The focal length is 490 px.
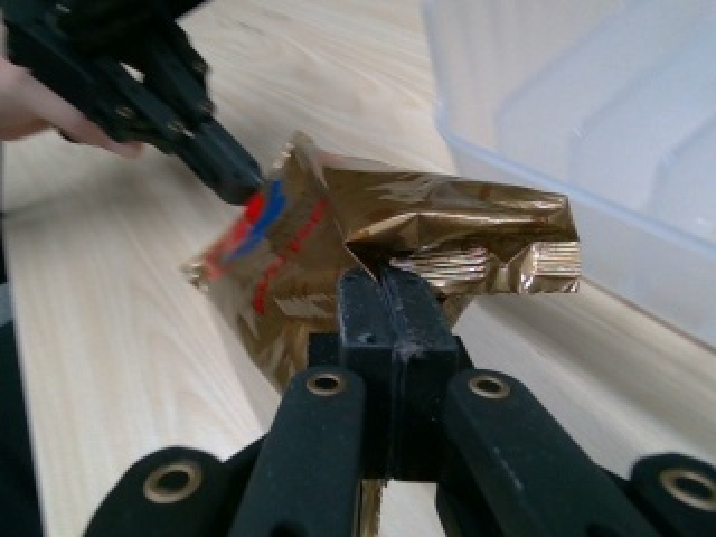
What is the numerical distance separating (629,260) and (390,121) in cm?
16.9

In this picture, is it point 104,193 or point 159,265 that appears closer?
point 159,265

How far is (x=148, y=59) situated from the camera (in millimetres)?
232

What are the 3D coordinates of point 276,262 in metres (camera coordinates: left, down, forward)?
(0.029, -0.002, 0.169)

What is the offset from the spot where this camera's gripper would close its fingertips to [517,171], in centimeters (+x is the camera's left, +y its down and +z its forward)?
(-5.0, -3.8, 4.9)

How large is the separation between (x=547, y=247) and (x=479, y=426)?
0.189ft

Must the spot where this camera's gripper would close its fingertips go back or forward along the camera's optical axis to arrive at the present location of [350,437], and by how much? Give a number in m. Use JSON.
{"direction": "back", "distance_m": 0.053}

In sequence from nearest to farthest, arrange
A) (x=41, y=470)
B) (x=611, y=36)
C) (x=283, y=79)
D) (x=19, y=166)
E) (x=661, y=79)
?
(x=41, y=470) < (x=661, y=79) < (x=611, y=36) < (x=283, y=79) < (x=19, y=166)

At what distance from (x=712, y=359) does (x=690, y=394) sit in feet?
0.049

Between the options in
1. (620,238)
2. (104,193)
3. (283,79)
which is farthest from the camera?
(283,79)

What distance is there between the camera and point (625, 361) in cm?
16.2

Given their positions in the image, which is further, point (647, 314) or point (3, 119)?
point (3, 119)

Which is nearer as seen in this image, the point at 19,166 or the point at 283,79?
the point at 283,79

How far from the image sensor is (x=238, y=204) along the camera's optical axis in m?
0.241

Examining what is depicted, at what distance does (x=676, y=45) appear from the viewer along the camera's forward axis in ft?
0.798

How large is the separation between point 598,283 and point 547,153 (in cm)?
8.2

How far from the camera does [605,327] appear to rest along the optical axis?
17.1 centimetres

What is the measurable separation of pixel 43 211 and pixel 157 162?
3.75 inches

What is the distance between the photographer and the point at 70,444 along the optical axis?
0.203m

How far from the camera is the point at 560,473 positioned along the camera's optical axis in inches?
2.13

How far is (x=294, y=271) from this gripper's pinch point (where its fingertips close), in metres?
0.051

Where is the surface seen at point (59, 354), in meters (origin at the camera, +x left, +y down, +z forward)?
(0.154, 0.044, 0.241)

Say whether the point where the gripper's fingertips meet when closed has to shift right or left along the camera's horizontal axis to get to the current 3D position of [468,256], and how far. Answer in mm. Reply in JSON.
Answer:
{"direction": "right", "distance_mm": 23}

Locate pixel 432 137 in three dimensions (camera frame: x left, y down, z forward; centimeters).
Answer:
(-3.9, -7.0, 26.2)

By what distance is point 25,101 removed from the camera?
0.232m

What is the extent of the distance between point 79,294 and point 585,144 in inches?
10.80

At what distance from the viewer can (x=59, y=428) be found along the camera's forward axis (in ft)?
0.693
